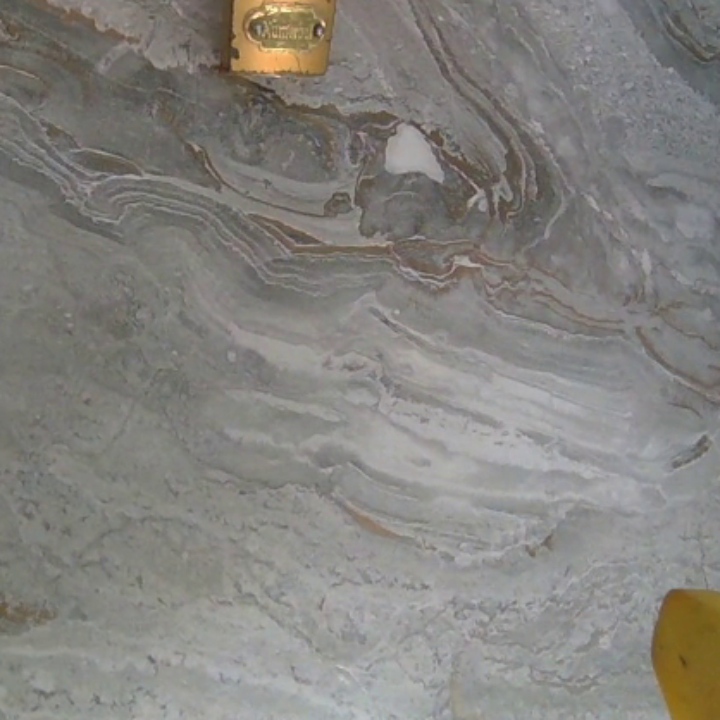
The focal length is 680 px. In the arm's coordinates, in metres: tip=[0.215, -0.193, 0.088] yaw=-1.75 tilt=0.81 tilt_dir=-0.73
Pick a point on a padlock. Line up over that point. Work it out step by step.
Padlock: pixel (283, 21)
Where the gripper would land: (155, 584)
Error right in the image: about 0.020 m
Error up in the image: about 0.139 m
Image right, in the arm's axes = (cos(yaw), sin(yaw)) = (cos(-1.75), sin(-1.75)) = (-0.178, -0.984)
Image up, in the arm's axes = (-sin(yaw), cos(yaw)) = (0.984, -0.178)
Move = error right * image right + error up * image up = 0.020 * (-0.178, -0.984) + 0.139 * (0.984, -0.178) = (0.133, -0.044) m
Goal = tip + move = (0.215, -0.193) + (0.133, -0.044) = (0.348, -0.237) m
Distance to move = sqrt(0.133^2 + (-0.044)^2) = 0.140 m
Lined up before moving (within 0.02 m)? 0.140 >= 0.02, so no
